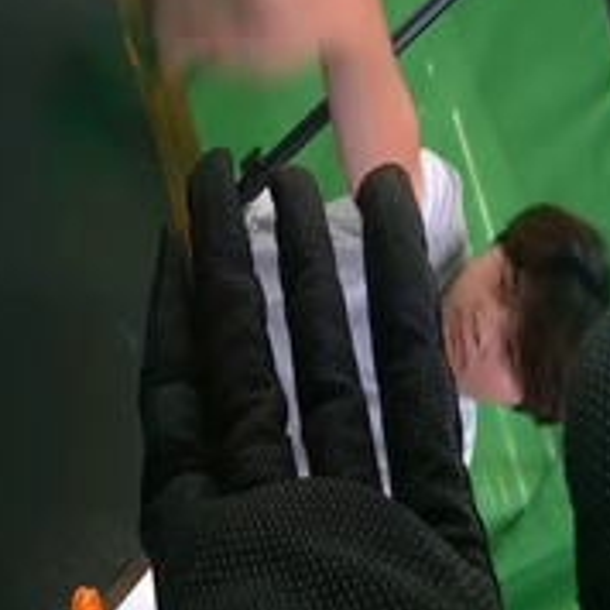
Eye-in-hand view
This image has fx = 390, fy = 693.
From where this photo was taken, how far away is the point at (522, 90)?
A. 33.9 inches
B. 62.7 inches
A. 33.9 inches
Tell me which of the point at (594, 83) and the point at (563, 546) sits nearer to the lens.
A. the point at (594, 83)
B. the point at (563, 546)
A. the point at (594, 83)
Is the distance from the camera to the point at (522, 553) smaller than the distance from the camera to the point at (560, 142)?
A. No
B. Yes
A. No
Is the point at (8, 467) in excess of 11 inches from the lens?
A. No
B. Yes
A. No
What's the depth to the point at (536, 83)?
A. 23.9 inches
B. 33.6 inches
B. 33.6 inches
